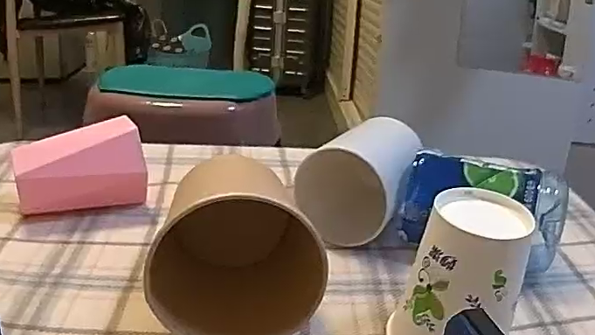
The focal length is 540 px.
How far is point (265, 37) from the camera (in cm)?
241.5
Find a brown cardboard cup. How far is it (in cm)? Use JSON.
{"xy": [237, 255], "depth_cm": 32.8}
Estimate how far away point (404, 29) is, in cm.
124.1
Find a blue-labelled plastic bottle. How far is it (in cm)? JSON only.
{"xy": [432, 177], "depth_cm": 33.4}
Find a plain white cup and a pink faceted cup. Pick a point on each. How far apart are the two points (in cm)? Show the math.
Plain white cup: at (359, 181), depth ~ 34.4 cm
Pink faceted cup: at (79, 165), depth ~ 38.0 cm
Difference in the image plane ~ 19.2 cm
Depth difference = 38.0 - 34.4 = 3.6 cm
Straight-line distance = sqrt(difference in the image plane**2 + depth difference**2) = sqrt(19.2**2 + 3.6**2) = 19.5 cm
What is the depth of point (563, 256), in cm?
33.9
